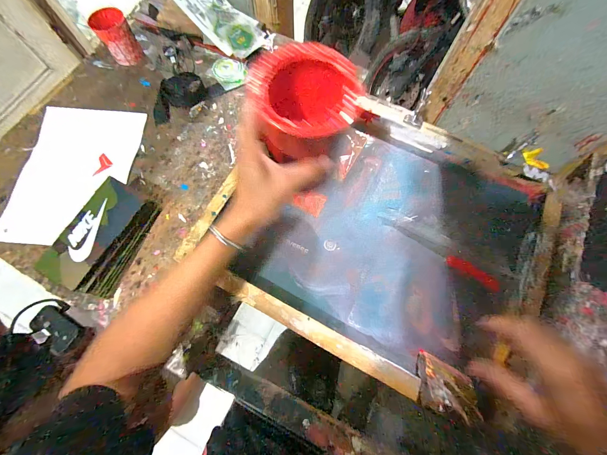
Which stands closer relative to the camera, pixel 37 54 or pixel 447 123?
pixel 447 123

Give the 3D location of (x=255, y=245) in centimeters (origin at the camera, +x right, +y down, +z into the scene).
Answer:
(-8.3, 3.1, 45.0)

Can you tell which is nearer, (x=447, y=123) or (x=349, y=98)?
(x=349, y=98)

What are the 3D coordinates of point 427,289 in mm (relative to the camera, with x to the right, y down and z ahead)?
(212, 106, 447)

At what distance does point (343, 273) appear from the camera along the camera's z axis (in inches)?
18.05

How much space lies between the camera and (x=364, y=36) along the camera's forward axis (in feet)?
4.073

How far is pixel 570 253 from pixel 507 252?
12.8cm

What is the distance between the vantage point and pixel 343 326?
0.428 meters

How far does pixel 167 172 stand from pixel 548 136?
802 millimetres

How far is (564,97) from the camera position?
1.678 ft

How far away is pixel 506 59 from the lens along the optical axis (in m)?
0.487

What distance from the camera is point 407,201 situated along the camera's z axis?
0.494 m

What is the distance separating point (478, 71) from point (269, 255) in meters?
0.554

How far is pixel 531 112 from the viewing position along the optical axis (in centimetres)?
55.9

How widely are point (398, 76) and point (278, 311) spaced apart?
118.9cm

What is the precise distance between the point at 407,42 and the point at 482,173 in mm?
888

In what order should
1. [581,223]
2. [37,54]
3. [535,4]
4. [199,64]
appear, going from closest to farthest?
[535,4] → [581,223] → [199,64] → [37,54]

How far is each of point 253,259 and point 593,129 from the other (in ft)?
2.313

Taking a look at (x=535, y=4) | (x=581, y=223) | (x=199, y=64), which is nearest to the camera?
(x=535, y=4)

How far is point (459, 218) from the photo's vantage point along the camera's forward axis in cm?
48.4

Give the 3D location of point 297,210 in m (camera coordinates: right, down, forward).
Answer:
(-0.011, -0.032, 0.491)

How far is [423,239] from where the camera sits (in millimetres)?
469

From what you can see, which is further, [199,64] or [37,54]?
[37,54]
